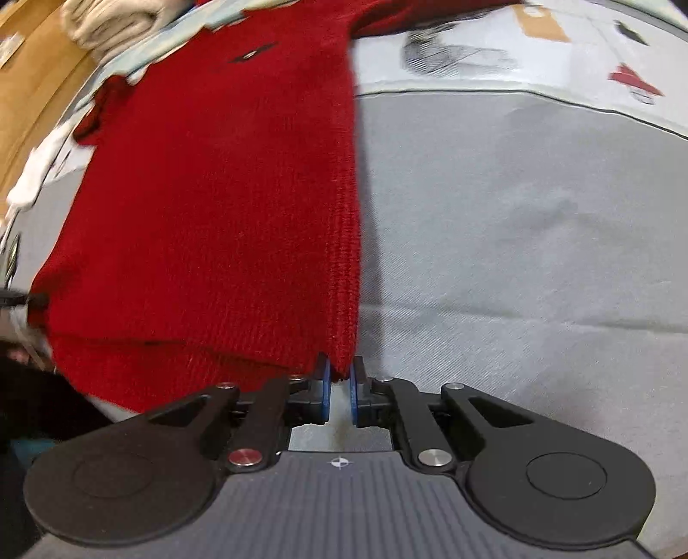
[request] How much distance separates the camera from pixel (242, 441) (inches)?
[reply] 2.5
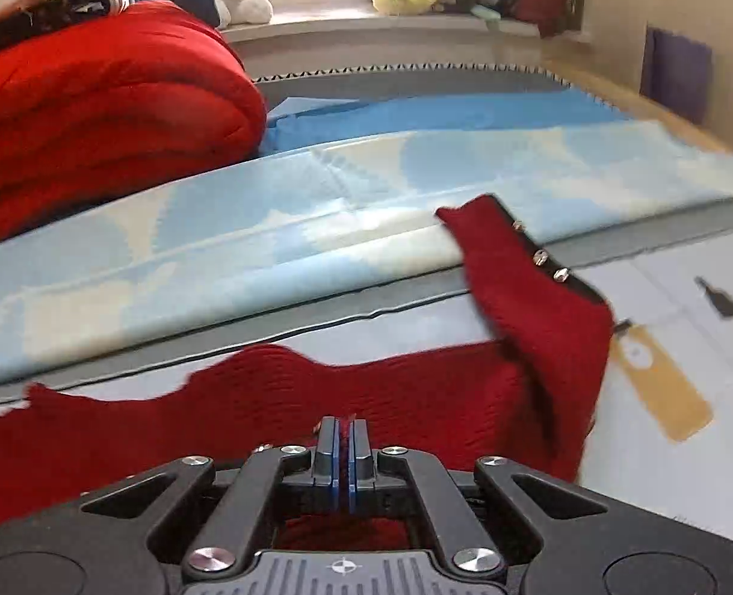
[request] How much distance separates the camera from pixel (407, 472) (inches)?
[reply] 3.6
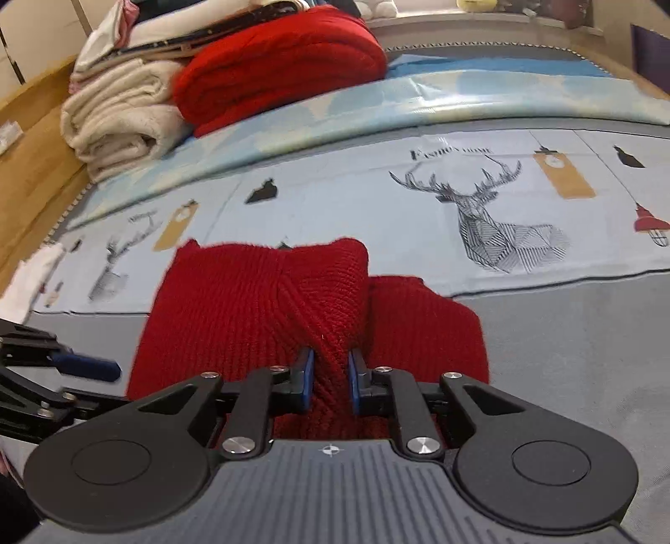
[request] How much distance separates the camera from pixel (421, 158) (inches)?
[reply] 16.5
